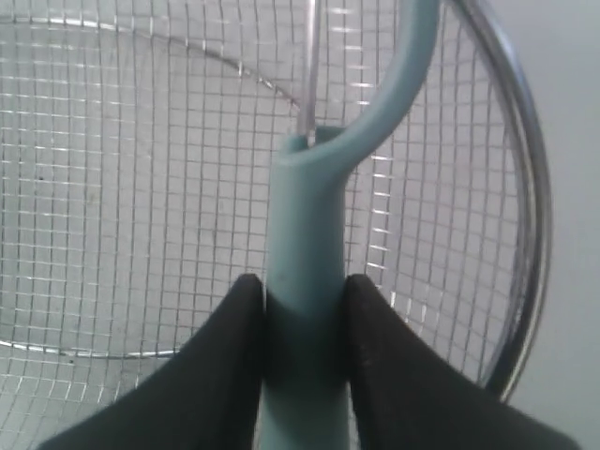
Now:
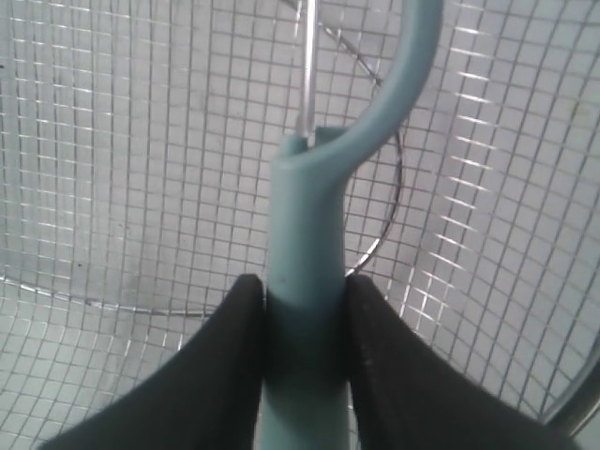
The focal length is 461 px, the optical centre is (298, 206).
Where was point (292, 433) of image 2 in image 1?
moved
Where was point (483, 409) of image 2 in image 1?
on the gripper
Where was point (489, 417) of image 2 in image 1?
on the gripper
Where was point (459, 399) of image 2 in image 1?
on the gripper
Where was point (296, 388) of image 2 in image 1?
moved
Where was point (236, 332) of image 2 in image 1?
on the gripper
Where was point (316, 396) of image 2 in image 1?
moved
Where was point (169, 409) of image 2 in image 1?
on the gripper
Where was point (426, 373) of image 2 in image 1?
on the gripper
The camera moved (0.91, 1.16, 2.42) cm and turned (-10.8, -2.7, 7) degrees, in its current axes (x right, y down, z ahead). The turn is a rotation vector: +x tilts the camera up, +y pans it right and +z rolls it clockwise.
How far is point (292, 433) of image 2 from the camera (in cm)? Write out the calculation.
In image 1: it moved, so can't triangulate
Depth by eye ≈ 10.5 cm
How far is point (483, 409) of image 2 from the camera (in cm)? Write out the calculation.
In image 1: it moves with the camera, so can't triangulate
Depth by eye ≈ 6.5 cm
